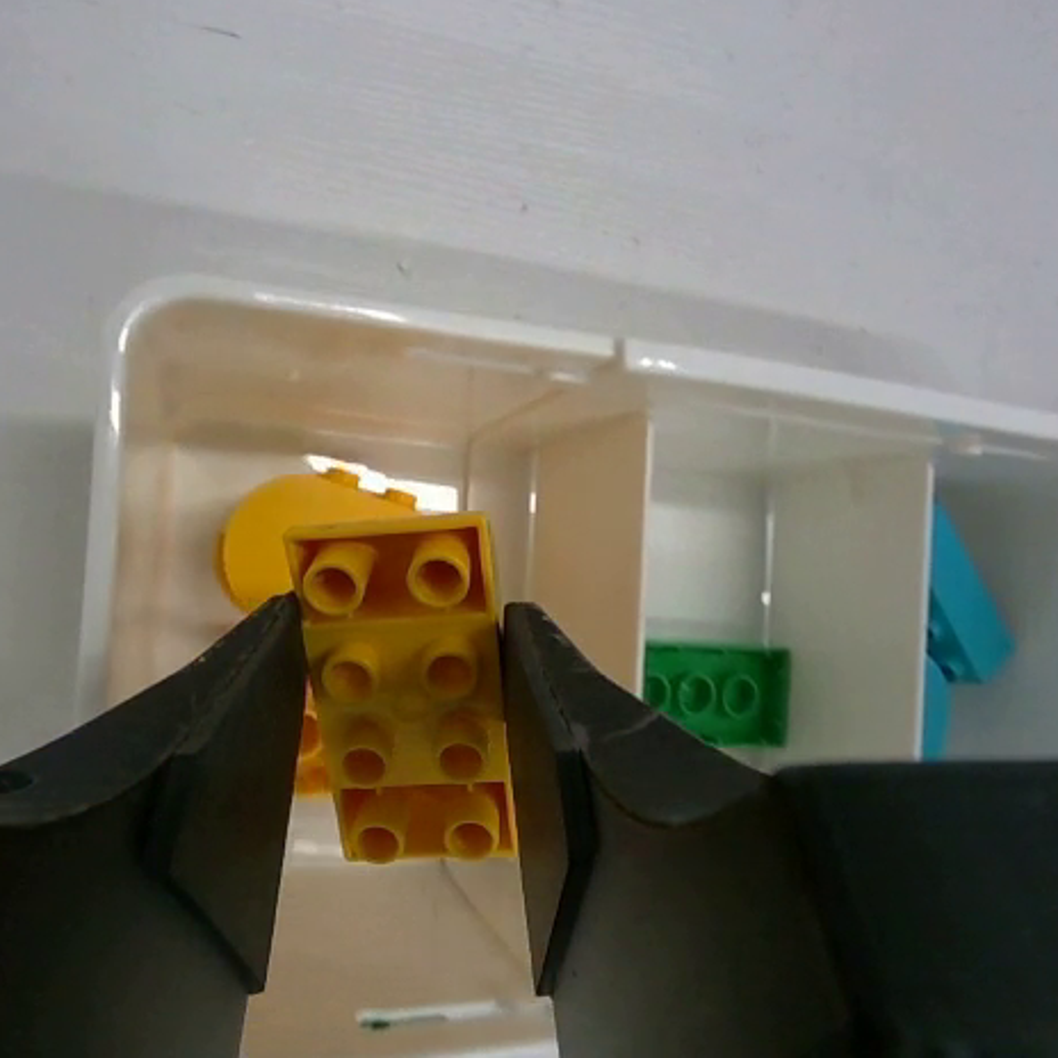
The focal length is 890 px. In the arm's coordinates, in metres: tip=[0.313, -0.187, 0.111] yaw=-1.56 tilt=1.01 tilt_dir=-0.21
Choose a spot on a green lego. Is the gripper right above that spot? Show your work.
Green lego: at (726, 692)
Spot straight below the gripper: (419, 620)
Offset right in the image ≈ 0.124 m
Offset up in the image ≈ -0.026 m
Image right, in the arm's axes = (cos(yaw), sin(yaw)) = (cos(-1.56), sin(-1.56)) = (0.011, -1.000)
Image up, in the arm's axes = (-sin(yaw), cos(yaw)) = (1.000, 0.011)
Move = offset right × image right + offset up × image up = 0.124 × (0.011, -1.000) + (-0.026) × (1.000, 0.011) = (-0.025, -0.124) m
Target = tip + move = (0.313, -0.187) + (-0.025, -0.124) = (0.288, -0.311) m
Length of the move = √((-0.025)² + (-0.124)²) = 0.126 m
Lined up (within 0.02 m)? 0.126 ≥ 0.02, so no
